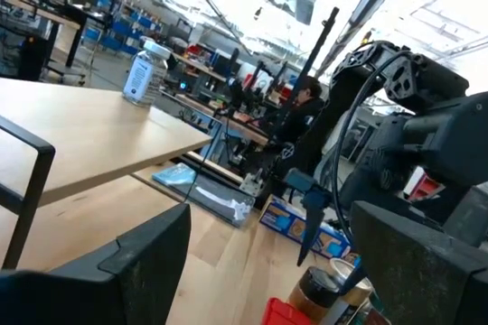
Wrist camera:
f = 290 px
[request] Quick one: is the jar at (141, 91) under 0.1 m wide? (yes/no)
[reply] yes
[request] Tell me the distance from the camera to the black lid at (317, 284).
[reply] 0.320 m
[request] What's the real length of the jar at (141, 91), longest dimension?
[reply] 0.106 m
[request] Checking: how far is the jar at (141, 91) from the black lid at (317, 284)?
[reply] 0.406 m
